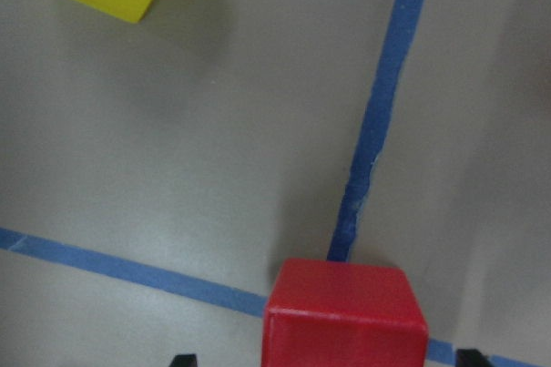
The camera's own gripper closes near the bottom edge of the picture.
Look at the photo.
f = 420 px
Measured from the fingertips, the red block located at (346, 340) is 3.7 centimeters away.
